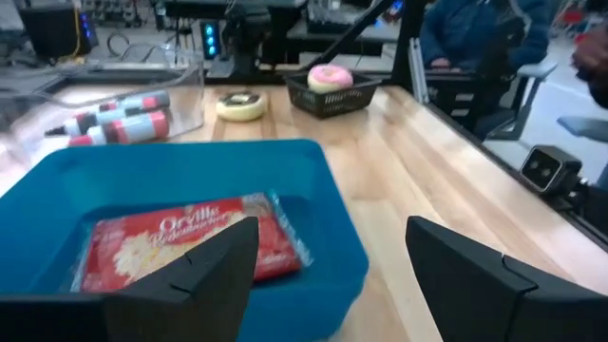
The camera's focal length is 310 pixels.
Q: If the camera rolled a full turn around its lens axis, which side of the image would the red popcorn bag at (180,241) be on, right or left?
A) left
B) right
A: A)
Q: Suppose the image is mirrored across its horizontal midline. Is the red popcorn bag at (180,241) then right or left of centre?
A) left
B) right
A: A)
